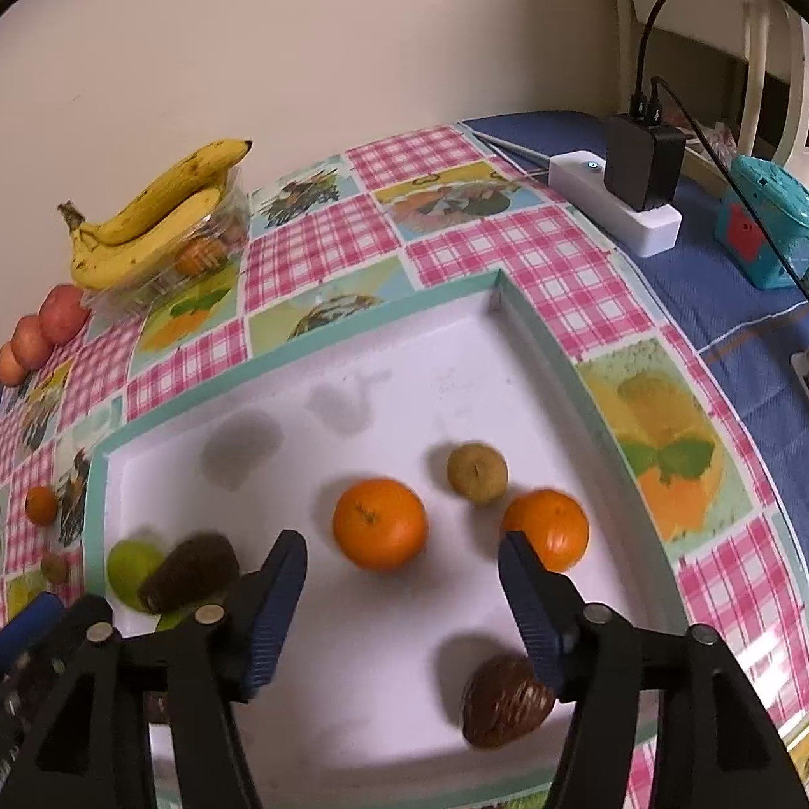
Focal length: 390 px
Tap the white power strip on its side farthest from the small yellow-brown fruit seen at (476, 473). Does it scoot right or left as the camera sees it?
left
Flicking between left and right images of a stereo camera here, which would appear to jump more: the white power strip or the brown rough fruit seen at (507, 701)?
the brown rough fruit
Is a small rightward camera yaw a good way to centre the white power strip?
yes
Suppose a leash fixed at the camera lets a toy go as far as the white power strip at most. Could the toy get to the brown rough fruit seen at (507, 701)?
yes
